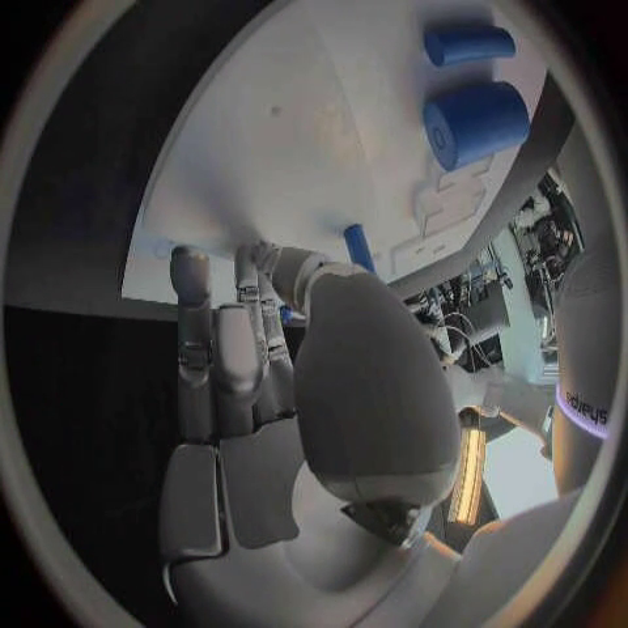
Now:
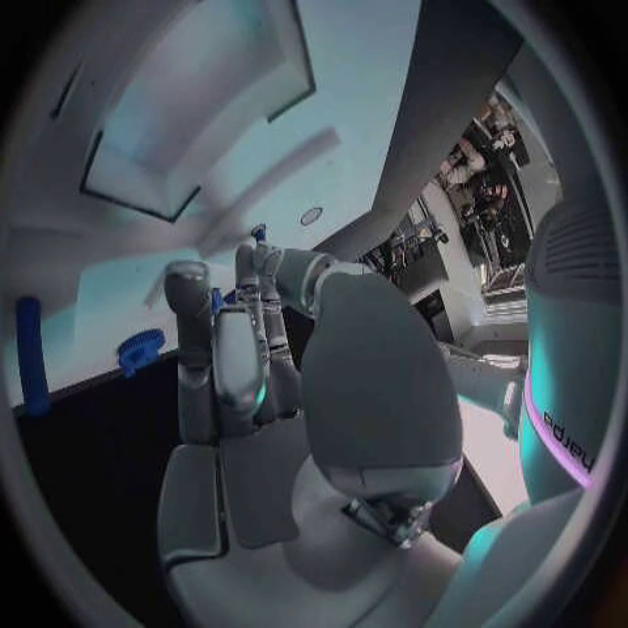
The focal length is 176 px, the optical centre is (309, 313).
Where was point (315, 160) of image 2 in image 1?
[454, 226]
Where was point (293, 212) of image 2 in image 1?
[433, 246]
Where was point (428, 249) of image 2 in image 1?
[493, 291]
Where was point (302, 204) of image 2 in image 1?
[439, 243]
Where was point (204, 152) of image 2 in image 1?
[444, 224]
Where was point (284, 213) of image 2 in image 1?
[431, 246]
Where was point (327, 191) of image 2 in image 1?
[450, 239]
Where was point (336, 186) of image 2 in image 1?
[454, 237]
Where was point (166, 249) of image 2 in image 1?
[390, 245]
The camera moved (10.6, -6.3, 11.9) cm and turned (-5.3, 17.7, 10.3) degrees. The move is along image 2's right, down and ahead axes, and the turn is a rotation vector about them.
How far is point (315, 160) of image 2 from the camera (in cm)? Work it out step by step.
Match in image 1: (454, 226)
Lens distortion: too large to triangulate
Depth by eye ≈ 8.8 cm
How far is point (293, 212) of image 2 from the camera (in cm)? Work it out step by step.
Match in image 1: (433, 246)
Lens distortion: too large to triangulate
Depth by eye ≈ 13.0 cm
